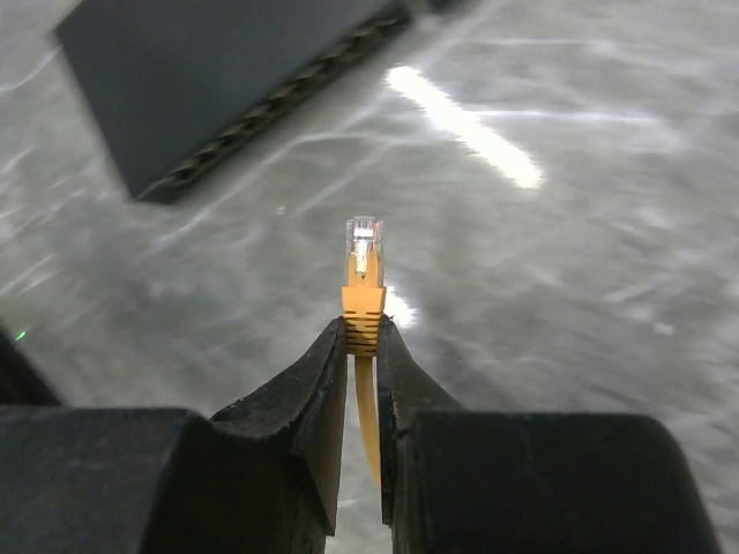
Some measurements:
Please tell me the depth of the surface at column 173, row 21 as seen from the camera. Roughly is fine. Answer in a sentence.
Relative to the camera, the surface at column 173, row 21 sits at a depth of 0.20 m.

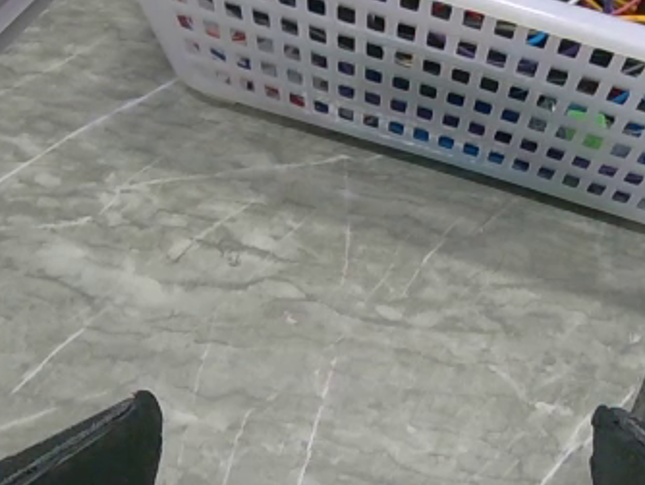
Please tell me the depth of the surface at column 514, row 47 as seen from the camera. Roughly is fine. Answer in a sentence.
Relative to the camera, the surface at column 514, row 47 sits at a depth of 0.24 m.

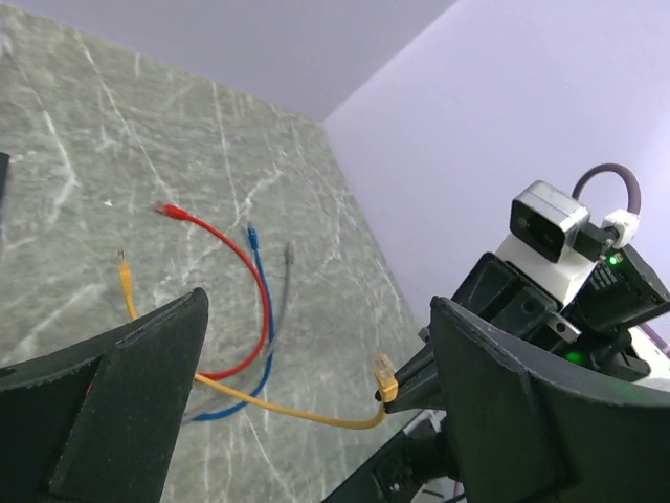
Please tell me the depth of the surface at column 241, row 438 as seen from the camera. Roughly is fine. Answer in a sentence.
Relative to the camera, the surface at column 241, row 438 sits at a depth of 0.45 m.

